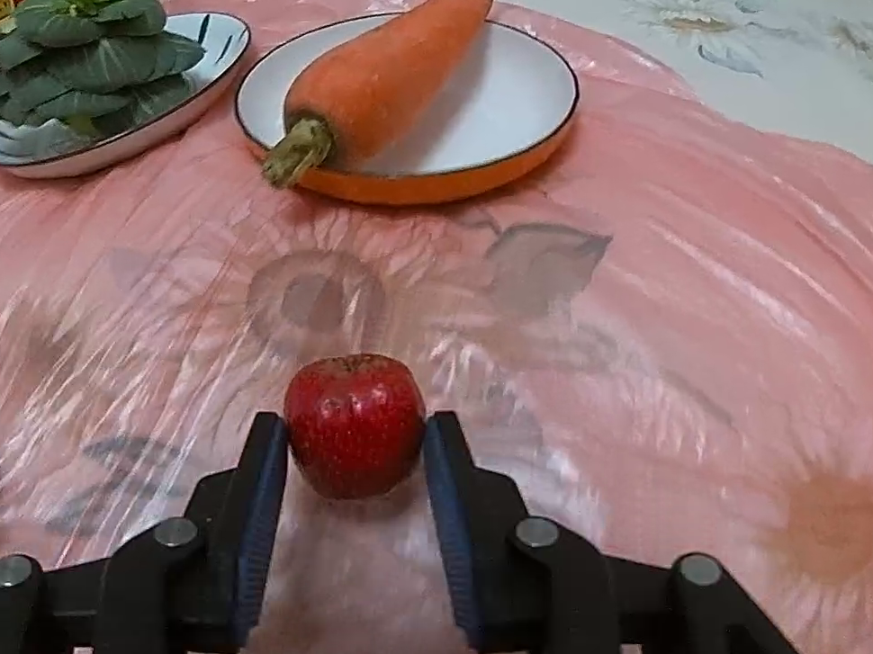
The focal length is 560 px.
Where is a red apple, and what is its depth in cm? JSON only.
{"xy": [352, 412], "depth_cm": 11.9}
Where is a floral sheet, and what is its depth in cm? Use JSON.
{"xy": [777, 355], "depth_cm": 15.0}
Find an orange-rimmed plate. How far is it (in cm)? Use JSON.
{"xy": [502, 116], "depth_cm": 24.8}
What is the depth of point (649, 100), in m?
0.25
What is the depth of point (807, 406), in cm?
13.6
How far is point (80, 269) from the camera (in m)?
0.21
